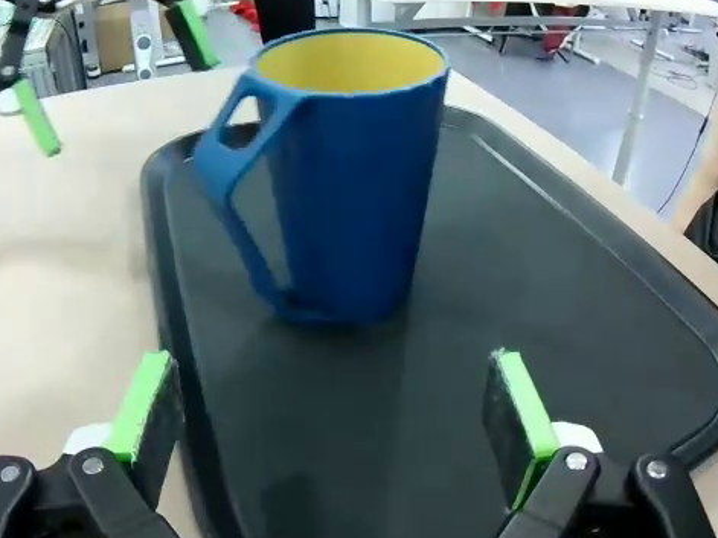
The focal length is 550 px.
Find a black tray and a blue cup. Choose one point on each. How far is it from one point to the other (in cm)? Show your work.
Black tray: at (337, 444), depth ≈ 19.9 cm
Blue cup: at (351, 98), depth ≈ 17.9 cm
Offset in the image plane ≈ 12.7 cm
Depth offset = 19.9 − 17.9 = 2.0 cm
Total distance = √(offset in the image plane² + depth offset²) = √(12.7² + 2.0²) = 12.9 cm
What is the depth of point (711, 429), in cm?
18.9
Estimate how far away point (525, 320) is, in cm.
25.4
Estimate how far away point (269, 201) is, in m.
0.340
